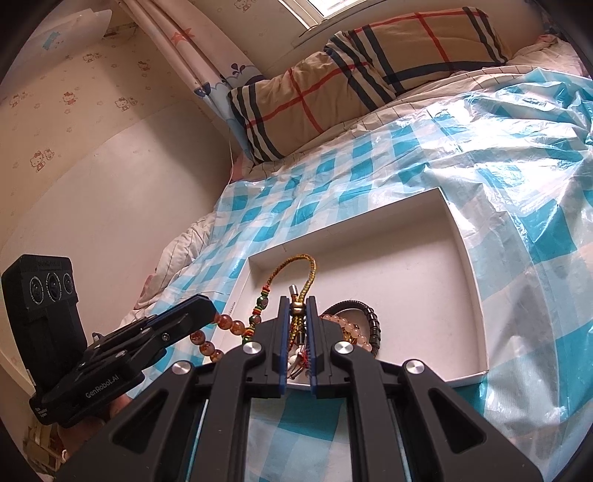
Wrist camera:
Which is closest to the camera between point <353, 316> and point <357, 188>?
Point <353, 316>
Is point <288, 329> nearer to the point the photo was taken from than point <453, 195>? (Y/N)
Y
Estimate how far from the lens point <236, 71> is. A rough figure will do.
80 cm
